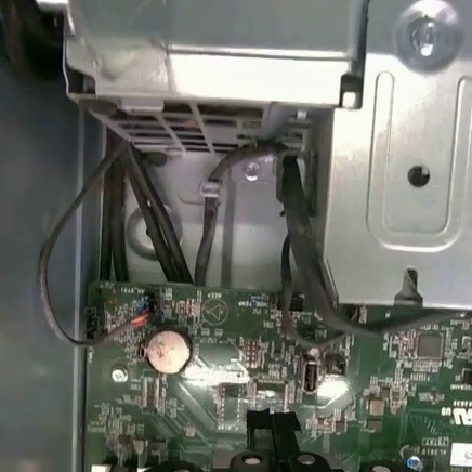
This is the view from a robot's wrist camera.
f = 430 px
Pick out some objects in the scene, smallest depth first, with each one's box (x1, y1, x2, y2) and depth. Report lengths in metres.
- black cable: [123, 145, 193, 284], 0.202 m
- black cable: [194, 142, 286, 286], 0.209 m
- black cable: [122, 153, 180, 283], 0.211 m
- silver metal bracket: [199, 180, 222, 199], 0.212 m
- black cable: [110, 160, 130, 283], 0.214 m
- black cable: [99, 169, 113, 281], 0.216 m

